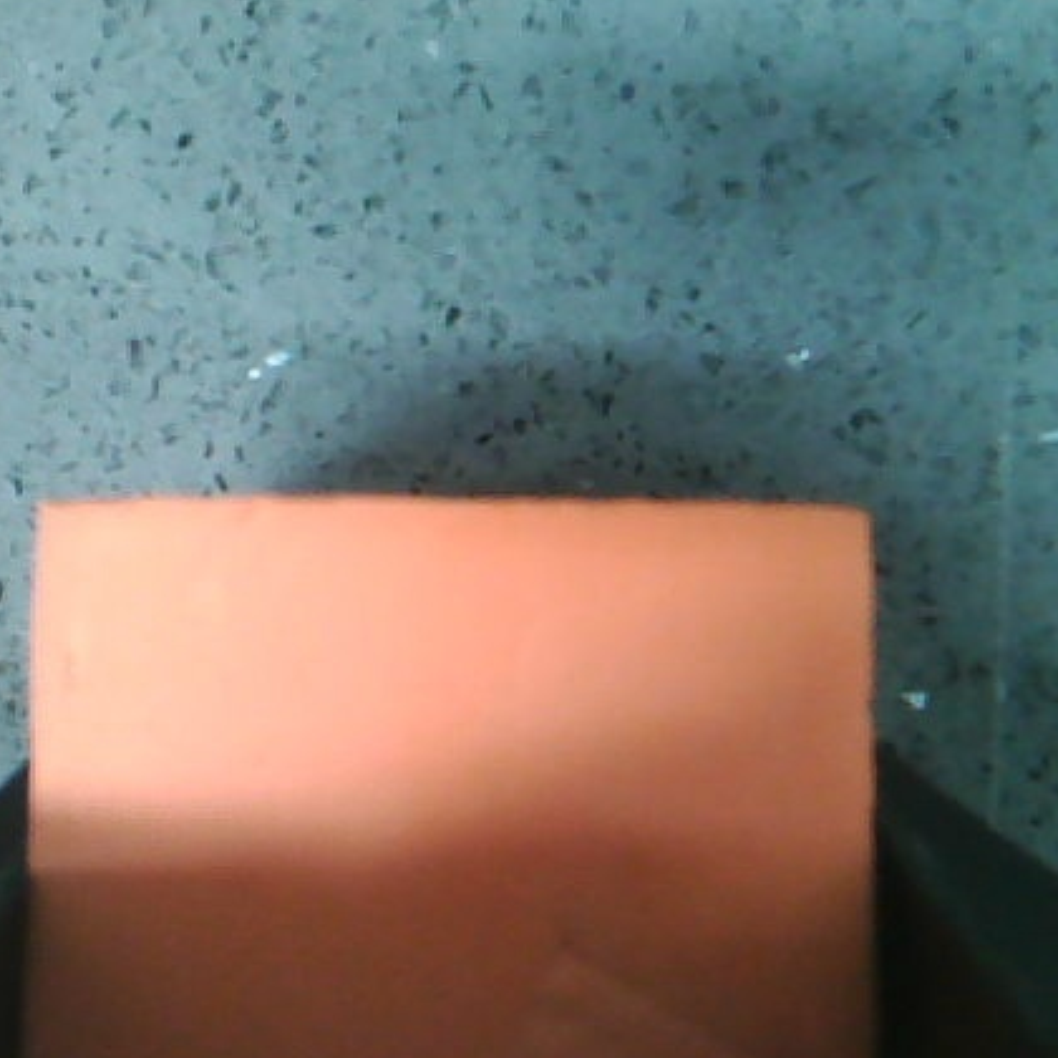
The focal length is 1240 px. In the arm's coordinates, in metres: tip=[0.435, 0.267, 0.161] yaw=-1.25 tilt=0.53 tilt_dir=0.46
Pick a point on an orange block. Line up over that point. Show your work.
Orange block: pixel (411, 782)
Where the gripper would land: (476, 772)
Gap right in the picture ≈ -0.001 m
Gap up in the picture ≈ 0.003 m
Picture right, in the arm's axes = (cos(yaw), sin(yaw)) = (cos(-1.25), sin(-1.25)) = (0.315, -0.949)
Picture up, in the arm's axes = (-sin(yaw), cos(yaw)) = (0.949, 0.315)
Move = gap right × picture right + gap up × picture up = -0.001 × (0.315, -0.949) + 0.003 × (0.949, 0.315) = (0.003, 0.002) m
Target = tip + move = (0.435, 0.267) + (0.003, 0.002) = (0.438, 0.269) m
Distance to move = √(0.003² + 0.002²) = 0.004 m
Lined up before the move (within 0.02 m)? 0.004 < 0.02, so yes
